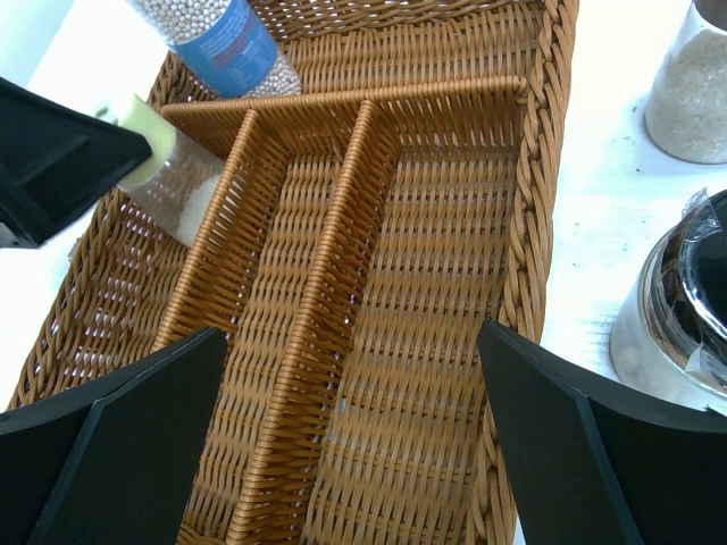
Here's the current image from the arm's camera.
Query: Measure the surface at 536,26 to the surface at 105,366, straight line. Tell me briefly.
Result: Roughly 14 inches in a straight line.
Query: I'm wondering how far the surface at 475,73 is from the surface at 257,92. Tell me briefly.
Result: Roughly 6 inches in a straight line.
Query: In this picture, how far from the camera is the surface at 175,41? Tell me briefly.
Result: The surface at 175,41 sits about 11 inches away.
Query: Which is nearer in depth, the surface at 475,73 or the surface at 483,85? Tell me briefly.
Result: the surface at 483,85
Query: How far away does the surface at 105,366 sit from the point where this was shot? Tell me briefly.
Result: The surface at 105,366 sits about 12 inches away.
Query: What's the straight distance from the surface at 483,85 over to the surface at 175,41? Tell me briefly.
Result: Straight line: 7 inches.
